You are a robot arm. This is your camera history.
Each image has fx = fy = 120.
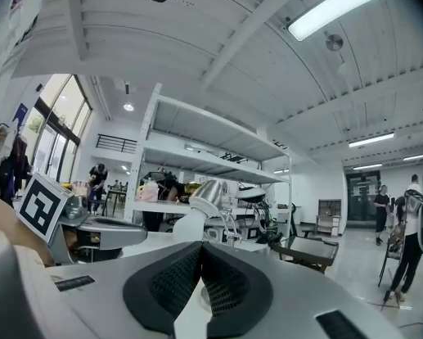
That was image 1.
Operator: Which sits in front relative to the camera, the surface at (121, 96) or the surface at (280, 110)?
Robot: surface at (280, 110)
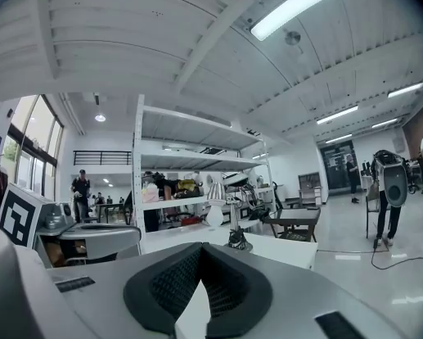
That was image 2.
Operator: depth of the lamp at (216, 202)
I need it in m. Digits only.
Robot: 0.34
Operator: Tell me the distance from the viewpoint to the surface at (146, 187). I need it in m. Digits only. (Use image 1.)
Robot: 0.87
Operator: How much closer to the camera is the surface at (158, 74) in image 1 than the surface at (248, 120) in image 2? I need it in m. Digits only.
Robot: 1.46
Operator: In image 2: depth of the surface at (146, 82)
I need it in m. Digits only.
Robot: 1.54
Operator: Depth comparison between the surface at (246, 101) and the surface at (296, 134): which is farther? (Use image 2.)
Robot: surface at (296, 134)
